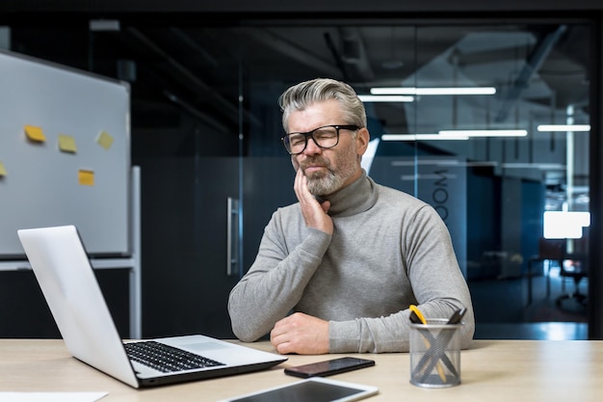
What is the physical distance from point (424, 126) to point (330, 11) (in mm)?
847

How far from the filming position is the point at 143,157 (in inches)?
156

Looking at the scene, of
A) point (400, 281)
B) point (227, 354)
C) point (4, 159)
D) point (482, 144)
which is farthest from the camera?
point (482, 144)

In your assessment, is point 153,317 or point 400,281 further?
point 153,317

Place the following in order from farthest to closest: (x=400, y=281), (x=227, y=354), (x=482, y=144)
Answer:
(x=482, y=144)
(x=400, y=281)
(x=227, y=354)

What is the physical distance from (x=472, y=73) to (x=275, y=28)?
1.17 meters

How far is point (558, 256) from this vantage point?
384cm

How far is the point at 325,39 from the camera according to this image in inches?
153

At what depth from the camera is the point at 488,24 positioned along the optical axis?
384 centimetres

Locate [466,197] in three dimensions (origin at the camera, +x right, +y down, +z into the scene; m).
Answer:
(0.95, -0.02, 3.83)

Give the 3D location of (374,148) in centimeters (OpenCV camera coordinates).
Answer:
(42, -30, 387)

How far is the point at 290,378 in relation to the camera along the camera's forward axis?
1.18m

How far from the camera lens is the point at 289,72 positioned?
3.90m

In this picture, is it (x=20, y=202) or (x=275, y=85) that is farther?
(x=275, y=85)

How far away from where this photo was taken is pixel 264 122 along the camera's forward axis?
12.8 ft

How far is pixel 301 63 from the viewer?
3895mm

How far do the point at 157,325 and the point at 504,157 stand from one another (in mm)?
2259

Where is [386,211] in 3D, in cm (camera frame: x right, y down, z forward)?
(23, 3, 178)

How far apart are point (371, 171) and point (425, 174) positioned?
0.31m

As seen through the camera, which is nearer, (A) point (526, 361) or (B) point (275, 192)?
(A) point (526, 361)

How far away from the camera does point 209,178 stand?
12.9ft

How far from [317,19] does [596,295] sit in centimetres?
221

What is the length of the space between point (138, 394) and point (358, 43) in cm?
311
